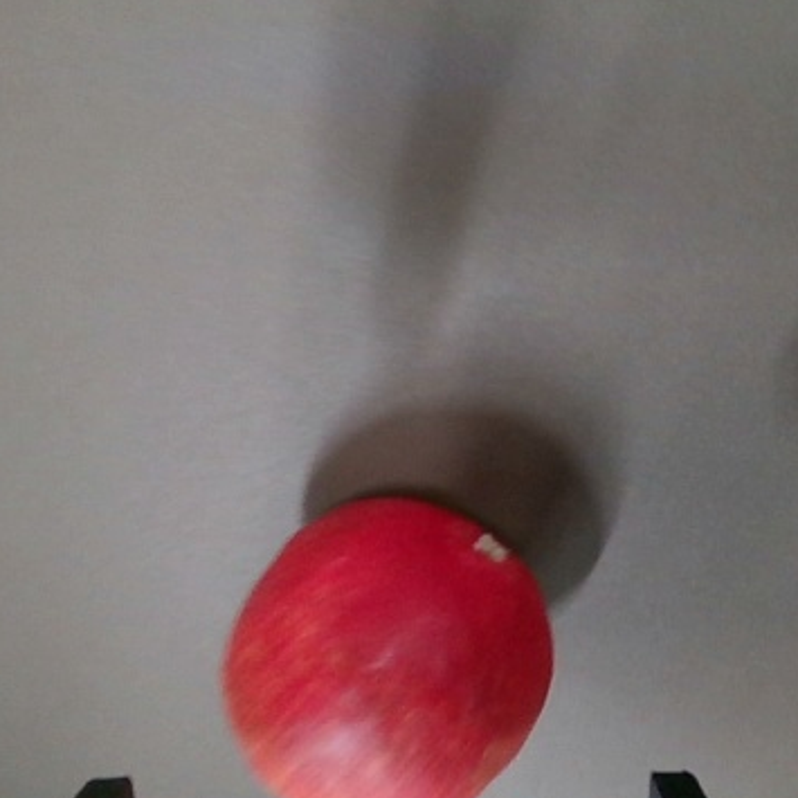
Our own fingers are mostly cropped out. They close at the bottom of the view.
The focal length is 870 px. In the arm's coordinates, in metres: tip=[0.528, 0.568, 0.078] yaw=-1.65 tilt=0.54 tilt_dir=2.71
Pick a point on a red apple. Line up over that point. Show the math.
Red apple: at (390, 650)
Going straight down, the gripper lands at: (417, 711)
Error right in the image ≈ -0.008 m
Error up in the image ≈ 0.009 m
Image right, in the arm's axes = (cos(yaw), sin(yaw)) = (cos(-1.65), sin(-1.65)) = (-0.079, -0.997)
Image up, in the arm's axes = (-sin(yaw), cos(yaw)) = (0.997, -0.079)
Move = error right × image right + error up × image up = -0.008 × (-0.079, -0.997) + 0.009 × (0.997, -0.079) = (0.010, 0.007) m
Target = tip + move = (0.528, 0.568) + (0.010, 0.007) = (0.538, 0.575) m
Distance to move = √(0.010² + 0.007²) = 0.012 m
Lined up before moving (within 0.02 m)? 0.012 < 0.02, so yes
